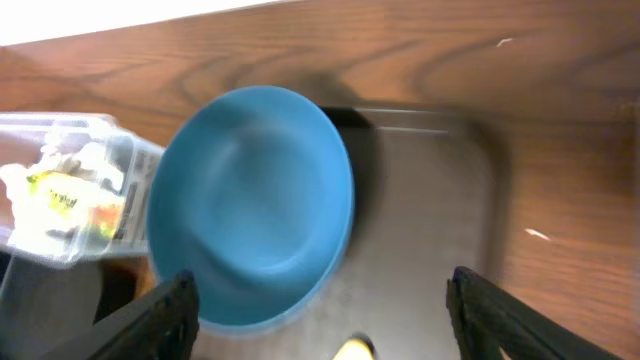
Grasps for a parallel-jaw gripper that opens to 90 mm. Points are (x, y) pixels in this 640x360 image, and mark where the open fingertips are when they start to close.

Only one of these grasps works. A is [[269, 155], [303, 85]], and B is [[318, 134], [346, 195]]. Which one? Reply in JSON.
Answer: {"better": "A", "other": "too_narrow"}

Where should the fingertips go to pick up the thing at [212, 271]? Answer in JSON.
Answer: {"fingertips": [[270, 167], [322, 85]]}

